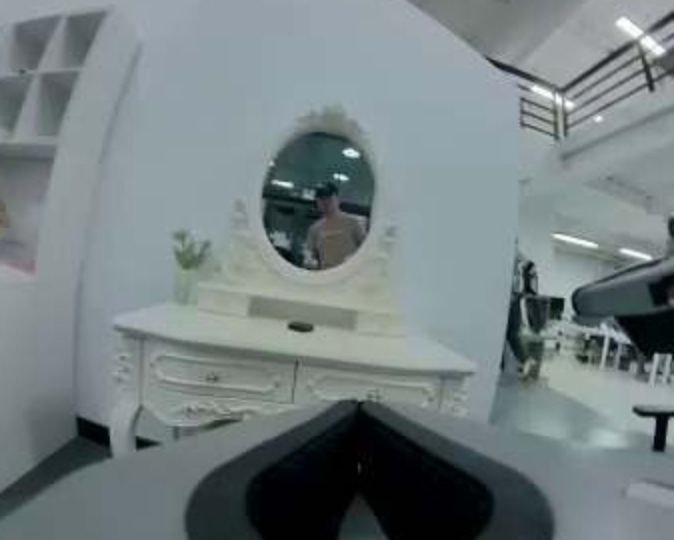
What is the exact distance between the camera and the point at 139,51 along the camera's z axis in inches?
44.83

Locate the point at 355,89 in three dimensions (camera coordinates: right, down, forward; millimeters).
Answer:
(74, -825, 1239)

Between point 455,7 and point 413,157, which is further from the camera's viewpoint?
point 455,7

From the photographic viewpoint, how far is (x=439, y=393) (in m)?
0.798

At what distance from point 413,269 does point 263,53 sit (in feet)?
4.079

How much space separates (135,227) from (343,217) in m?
0.945

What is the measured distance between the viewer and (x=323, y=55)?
4.071 feet

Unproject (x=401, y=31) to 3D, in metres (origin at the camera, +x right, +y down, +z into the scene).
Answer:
(0.310, -1.214, 1.254)

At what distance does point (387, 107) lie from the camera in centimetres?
124.1

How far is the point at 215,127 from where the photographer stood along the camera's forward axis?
1.238 metres

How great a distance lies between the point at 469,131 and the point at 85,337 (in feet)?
6.857

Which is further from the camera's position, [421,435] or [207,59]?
[207,59]

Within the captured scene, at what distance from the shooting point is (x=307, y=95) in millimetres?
1237

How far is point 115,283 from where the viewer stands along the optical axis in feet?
4.057

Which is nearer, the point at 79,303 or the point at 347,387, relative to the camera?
the point at 347,387

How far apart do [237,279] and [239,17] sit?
1.349m

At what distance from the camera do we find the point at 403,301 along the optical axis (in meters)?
1.229
